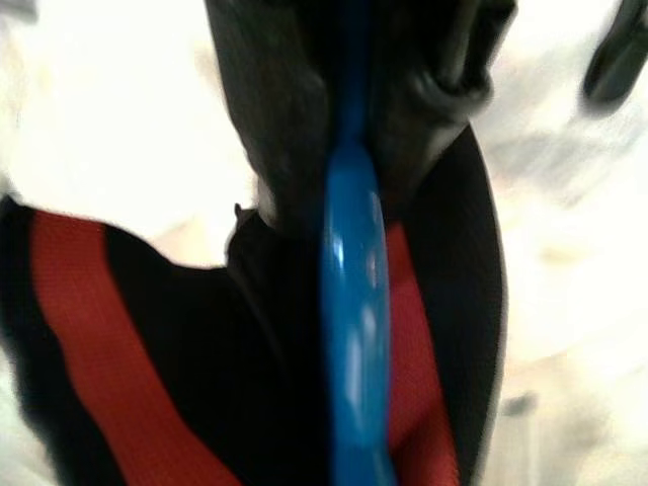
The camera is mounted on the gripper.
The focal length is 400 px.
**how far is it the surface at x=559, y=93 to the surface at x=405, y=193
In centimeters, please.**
Around 67 centimeters, point to point.

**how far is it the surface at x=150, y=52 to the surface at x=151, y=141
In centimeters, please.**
Around 16 centimeters, point to point.

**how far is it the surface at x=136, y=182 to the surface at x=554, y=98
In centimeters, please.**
Around 76 centimeters, point to point.

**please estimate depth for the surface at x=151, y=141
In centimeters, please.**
The camera is 78 centimeters from the surface at x=151, y=141.

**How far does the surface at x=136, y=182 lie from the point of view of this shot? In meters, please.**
I'd say 0.81 meters.

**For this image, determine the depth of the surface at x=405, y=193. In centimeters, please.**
The depth is 8 centimeters.

